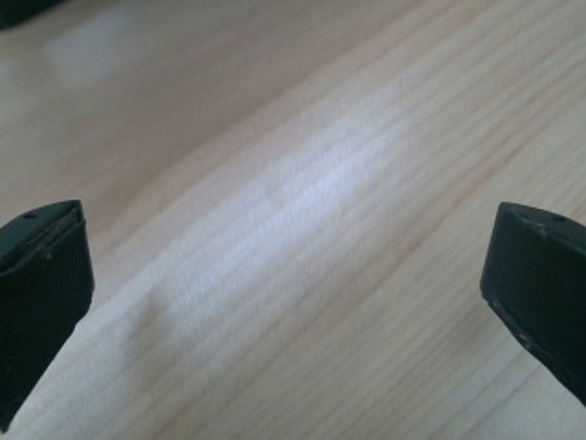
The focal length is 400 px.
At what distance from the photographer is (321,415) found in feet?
0.362

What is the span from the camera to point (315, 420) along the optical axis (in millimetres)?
110

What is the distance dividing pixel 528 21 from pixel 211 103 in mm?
142

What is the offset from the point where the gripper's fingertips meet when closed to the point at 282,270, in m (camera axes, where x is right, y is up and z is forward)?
(-0.004, -0.014, 0.014)

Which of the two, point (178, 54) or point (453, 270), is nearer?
point (453, 270)

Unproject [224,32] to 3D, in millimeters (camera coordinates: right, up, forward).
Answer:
(-29, 79, 164)

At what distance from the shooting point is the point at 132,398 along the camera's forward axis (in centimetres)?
10.7

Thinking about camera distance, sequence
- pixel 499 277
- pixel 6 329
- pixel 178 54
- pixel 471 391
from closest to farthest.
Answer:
pixel 6 329 < pixel 499 277 < pixel 471 391 < pixel 178 54

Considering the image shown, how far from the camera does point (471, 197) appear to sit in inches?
5.57

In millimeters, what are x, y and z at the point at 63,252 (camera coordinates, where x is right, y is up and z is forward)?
(-44, -6, 73)

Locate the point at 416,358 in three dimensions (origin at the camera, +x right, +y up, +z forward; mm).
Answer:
(36, -40, 119)

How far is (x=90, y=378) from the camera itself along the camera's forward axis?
0.354 feet

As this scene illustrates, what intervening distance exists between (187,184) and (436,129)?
94 millimetres

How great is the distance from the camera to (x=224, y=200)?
13.4 cm

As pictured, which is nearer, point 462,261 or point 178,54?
point 462,261

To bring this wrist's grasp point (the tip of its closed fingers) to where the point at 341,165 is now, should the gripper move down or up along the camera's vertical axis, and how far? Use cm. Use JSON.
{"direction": "up", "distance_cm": 2.1}

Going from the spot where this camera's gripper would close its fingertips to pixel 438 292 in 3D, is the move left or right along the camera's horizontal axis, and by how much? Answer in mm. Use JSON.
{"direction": "right", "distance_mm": 44}

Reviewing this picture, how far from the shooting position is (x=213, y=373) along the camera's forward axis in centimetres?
11.2

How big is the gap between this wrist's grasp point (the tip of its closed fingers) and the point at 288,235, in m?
0.019

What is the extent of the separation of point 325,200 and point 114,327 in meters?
0.078

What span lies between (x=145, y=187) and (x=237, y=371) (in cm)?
6.7

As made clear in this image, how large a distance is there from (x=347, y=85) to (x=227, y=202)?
0.068m

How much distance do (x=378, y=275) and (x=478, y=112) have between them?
78mm

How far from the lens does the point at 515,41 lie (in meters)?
0.174

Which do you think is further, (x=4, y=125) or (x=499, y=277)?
(x=4, y=125)

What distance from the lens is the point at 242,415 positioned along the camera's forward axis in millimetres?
108

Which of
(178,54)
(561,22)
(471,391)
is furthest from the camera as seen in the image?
(561,22)
